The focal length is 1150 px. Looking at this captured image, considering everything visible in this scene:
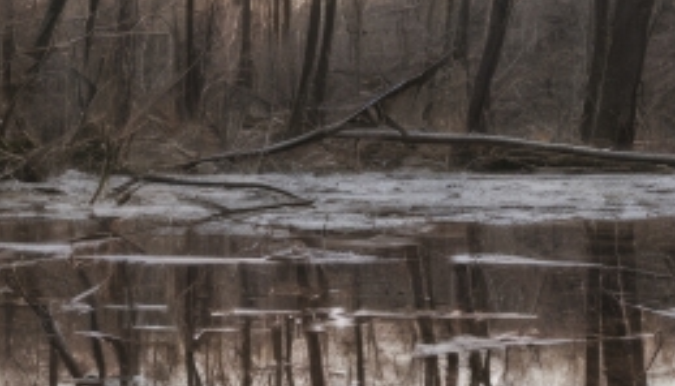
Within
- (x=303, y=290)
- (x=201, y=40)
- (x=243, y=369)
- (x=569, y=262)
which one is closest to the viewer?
(x=243, y=369)

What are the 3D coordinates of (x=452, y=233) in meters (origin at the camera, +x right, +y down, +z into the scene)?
(0.44, 0.15, 4.35)

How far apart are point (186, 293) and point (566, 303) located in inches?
35.1

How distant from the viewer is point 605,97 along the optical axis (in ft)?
32.8

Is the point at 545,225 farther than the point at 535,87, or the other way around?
the point at 535,87

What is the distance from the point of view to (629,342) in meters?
2.07

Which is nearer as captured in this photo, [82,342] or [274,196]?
[82,342]

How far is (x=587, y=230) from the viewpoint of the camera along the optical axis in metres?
4.42

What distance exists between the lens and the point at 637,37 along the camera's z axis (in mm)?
10007

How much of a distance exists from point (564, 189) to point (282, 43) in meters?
20.5

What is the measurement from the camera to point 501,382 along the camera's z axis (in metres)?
1.77

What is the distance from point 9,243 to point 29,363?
1.91m

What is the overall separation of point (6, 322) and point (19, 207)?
10.4 ft

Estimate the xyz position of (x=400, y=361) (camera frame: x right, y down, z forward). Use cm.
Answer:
(11, 28, 193)

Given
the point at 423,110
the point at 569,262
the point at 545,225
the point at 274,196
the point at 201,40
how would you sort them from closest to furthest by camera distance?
the point at 569,262, the point at 545,225, the point at 274,196, the point at 423,110, the point at 201,40

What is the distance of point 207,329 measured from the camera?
2.21 meters

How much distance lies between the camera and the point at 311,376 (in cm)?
183

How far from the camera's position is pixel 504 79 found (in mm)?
23947

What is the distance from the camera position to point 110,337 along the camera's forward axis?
2.14 m

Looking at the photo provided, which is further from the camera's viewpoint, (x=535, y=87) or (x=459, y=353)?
(x=535, y=87)

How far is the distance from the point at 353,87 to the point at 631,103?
18.5 meters

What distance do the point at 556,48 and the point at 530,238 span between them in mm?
26155

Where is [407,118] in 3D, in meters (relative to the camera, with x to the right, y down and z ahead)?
(0.93, -0.97, 14.98)
